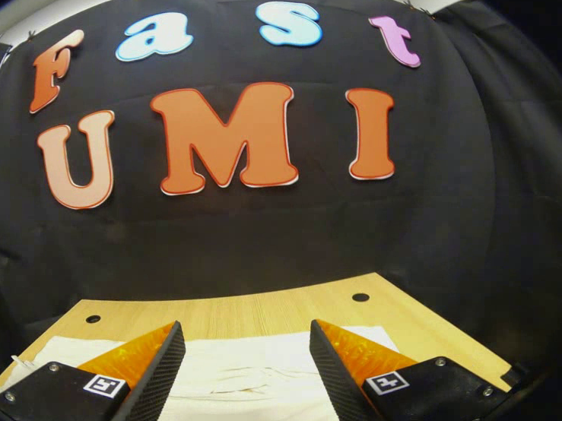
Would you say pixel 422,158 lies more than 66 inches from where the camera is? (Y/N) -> N
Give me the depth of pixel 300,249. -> 27.6 inches
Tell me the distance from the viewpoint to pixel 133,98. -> 18.6 inches
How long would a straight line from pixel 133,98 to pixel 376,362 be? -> 27.4 inches
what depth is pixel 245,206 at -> 24.6 inches
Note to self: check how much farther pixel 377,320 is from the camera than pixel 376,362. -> 17.7 inches
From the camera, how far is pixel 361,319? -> 21.7 inches
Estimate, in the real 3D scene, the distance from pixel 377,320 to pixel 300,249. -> 12.6 inches
